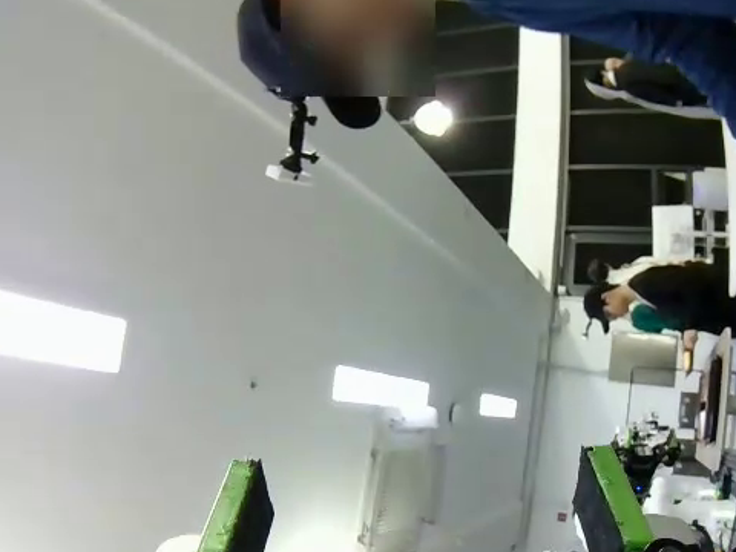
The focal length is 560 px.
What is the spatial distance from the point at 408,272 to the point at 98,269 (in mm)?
2052

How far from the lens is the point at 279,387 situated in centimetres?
237.8

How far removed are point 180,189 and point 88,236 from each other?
1.399 feet

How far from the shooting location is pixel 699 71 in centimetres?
58.3

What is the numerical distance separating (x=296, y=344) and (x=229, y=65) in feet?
4.076

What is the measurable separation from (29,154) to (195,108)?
27.97 inches

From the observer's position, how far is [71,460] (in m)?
1.513

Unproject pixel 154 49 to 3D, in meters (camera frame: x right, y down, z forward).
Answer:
(-0.769, -0.825, 1.808)

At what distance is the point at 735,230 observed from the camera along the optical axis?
1.784 meters

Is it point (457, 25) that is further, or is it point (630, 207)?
point (457, 25)

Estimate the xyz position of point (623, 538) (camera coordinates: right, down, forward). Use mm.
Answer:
(50, 51, 93)

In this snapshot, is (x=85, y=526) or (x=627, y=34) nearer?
(x=627, y=34)

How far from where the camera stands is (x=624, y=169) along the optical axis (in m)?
6.356

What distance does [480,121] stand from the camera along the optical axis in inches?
279.22

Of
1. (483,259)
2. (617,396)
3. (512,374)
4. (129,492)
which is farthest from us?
(617,396)

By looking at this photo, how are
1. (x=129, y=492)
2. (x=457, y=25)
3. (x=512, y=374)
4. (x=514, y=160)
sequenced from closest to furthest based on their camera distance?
(x=129, y=492), (x=512, y=374), (x=514, y=160), (x=457, y=25)

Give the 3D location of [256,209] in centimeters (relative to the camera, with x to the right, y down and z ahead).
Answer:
(-46.0, -28.0, 228.2)

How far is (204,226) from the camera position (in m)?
2.041

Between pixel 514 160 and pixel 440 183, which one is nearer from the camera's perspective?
pixel 440 183

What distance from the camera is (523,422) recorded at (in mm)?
5446

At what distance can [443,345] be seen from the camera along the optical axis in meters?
3.756

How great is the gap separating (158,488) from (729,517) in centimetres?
237.9

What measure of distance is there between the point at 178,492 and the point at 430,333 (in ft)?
6.894
